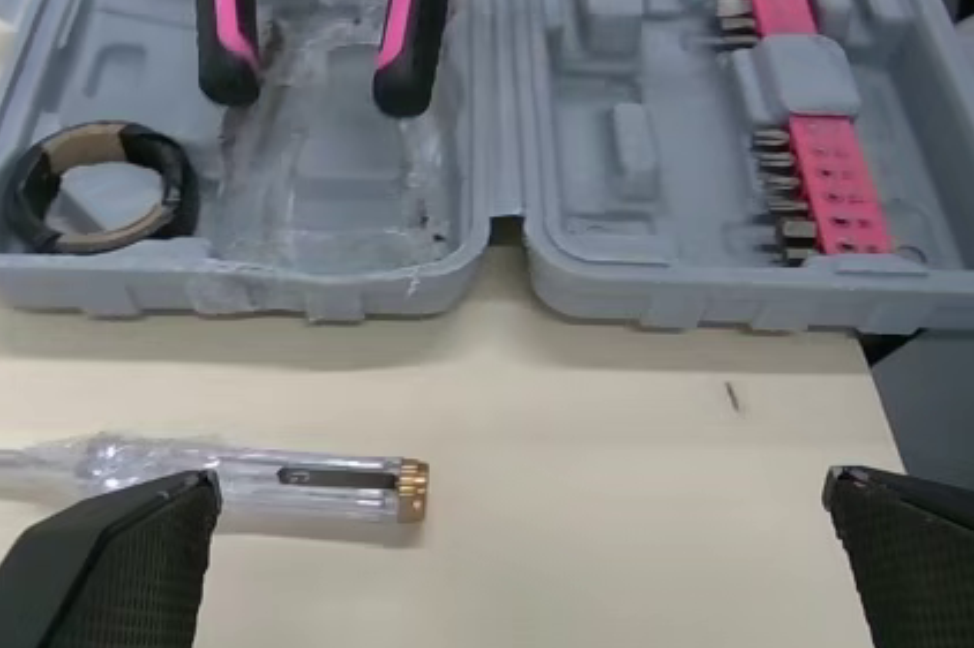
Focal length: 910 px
Prompt: How wide is the tape roll, so I know how far to open the claw? Give it in centimetres.
Response: about 4.4 cm

